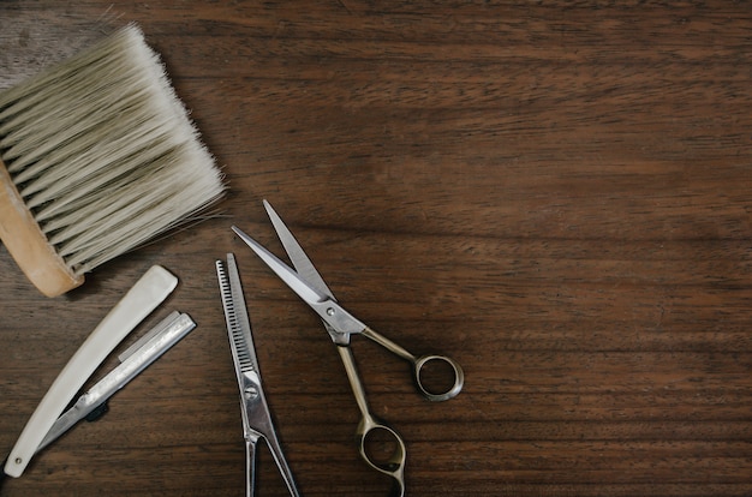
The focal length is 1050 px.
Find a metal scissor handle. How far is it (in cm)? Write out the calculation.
Pixel: (421, 365)
Edge pixels: (364, 329), (459, 390)
Size in pixels = √((459 − 364)² + (390 − 329)²) = 113 px
Physical size ≈ 6.1 cm
Depth = focal length × physical size / size in pixels = 1050 × 6.1 / 113 = 56.7 cm
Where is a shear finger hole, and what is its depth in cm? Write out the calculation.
Pixel: (439, 377)
Edge pixels: (416, 364), (459, 390)
Size in pixels = √((459 − 416)² + (390 − 364)²) = 50 px
Physical size ≈ 2.8 cm
Depth = focal length × physical size / size in pixels = 1050 × 2.8 / 50 = 58.8 cm
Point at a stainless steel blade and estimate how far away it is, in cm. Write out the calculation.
Pixel: (123, 372)
Edge pixels: (36, 449), (189, 316)
Size in pixels = √((189 − 36)² + (449 − 316)²) = 203 px
Physical size ≈ 11.1 cm
Depth = focal length × physical size / size in pixels = 1050 × 11.1 / 203 = 57.4 cm
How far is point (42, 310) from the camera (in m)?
0.58
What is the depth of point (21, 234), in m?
0.53
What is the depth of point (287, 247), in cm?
57.3
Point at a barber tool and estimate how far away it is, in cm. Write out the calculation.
Pixel: (89, 361)
Edge pixels: (5, 472), (163, 268)
Size in pixels = √((163 − 5)² + (472 − 268)²) = 258 px
Physical size ≈ 14.0 cm
Depth = focal length × physical size / size in pixels = 1050 × 14.0 / 258 = 57.0 cm
